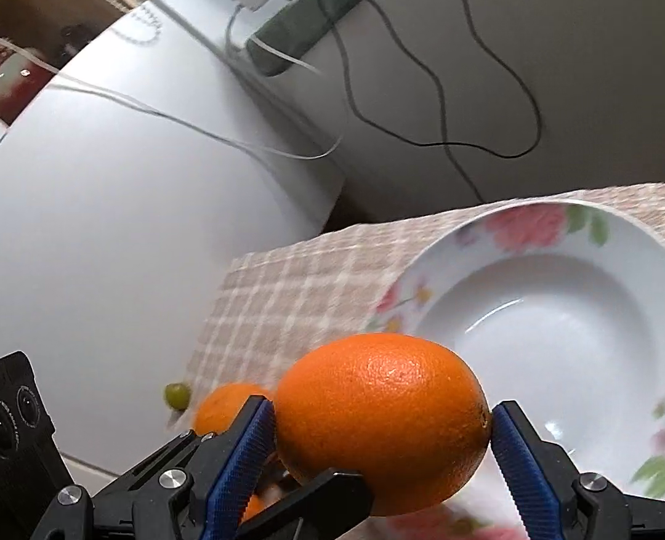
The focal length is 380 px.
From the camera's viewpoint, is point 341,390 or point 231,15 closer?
point 341,390

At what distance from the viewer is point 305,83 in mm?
545

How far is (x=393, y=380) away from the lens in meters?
0.100

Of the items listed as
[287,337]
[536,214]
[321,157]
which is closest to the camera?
[536,214]

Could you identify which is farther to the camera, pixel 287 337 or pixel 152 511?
pixel 287 337

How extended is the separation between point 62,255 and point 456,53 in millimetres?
544

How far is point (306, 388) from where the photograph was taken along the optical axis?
10.9cm

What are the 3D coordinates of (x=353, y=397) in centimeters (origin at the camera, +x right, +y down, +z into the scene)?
(0.5, 3.5, 10.0)

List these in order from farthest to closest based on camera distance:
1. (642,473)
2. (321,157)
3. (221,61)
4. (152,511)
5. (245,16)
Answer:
(321,157) > (221,61) > (245,16) > (642,473) > (152,511)

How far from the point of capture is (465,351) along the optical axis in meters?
0.190

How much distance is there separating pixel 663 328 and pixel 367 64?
470 mm

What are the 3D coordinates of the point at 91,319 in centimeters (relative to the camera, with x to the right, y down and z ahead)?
(-31.0, 5.4, 41.2)

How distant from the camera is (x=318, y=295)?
0.330 meters

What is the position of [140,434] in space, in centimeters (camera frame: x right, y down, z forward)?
(-26.6, 21.1, 43.0)

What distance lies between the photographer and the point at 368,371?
0.342 ft

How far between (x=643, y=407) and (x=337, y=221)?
2.292 ft

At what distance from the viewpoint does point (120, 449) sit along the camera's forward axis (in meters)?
0.408

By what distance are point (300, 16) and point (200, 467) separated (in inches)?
21.02

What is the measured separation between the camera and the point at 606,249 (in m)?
0.142

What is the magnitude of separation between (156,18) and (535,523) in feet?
2.343

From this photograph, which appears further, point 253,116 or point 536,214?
point 253,116

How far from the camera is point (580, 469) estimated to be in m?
0.111

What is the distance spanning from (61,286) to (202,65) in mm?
396
